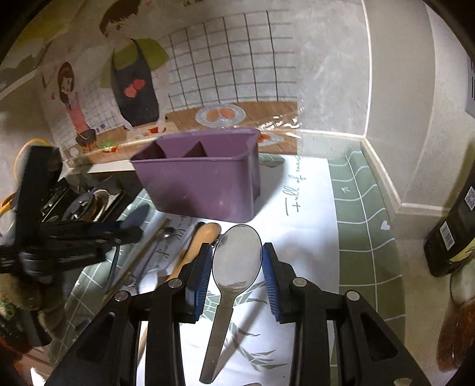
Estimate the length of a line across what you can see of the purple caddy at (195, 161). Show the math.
Actual size ~ 13.9 cm
Edges: (195, 130), (195, 217)
Apparent size = 217 - 130 = 87 px
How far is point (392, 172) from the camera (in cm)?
19.1
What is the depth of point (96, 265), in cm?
23.1
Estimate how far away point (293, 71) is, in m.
0.261
